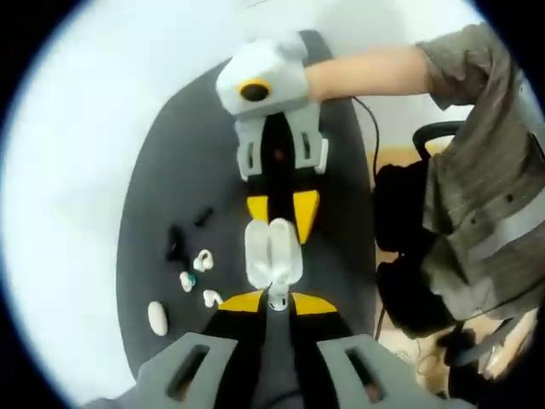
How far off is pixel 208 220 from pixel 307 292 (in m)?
0.164

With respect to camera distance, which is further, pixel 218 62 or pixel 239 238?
pixel 218 62

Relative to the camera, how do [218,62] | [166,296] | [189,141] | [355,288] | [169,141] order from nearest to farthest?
[355,288] → [166,296] → [189,141] → [169,141] → [218,62]

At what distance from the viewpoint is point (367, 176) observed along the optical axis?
17.2cm

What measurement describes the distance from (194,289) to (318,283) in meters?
0.174

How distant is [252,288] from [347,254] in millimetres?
108

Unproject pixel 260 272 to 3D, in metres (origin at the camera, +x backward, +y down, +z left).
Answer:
(-0.147, 0.054, 0.015)

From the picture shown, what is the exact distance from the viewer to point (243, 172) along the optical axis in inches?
6.83

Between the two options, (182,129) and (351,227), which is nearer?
(351,227)

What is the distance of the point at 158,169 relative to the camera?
1.210 feet

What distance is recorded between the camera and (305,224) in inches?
6.10

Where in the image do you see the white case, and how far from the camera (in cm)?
(157, 317), 21.3 cm

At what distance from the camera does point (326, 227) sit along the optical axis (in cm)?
17.4

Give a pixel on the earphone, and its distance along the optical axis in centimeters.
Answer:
[278, 296], 11.6 centimeters

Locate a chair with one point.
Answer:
(426, 136)

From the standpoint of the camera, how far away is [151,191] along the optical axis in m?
0.356

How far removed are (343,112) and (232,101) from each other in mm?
149

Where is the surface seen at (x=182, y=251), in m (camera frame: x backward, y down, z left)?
(-0.248, 0.066, 0.149)

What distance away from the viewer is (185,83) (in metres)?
0.529

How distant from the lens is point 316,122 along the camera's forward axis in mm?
149
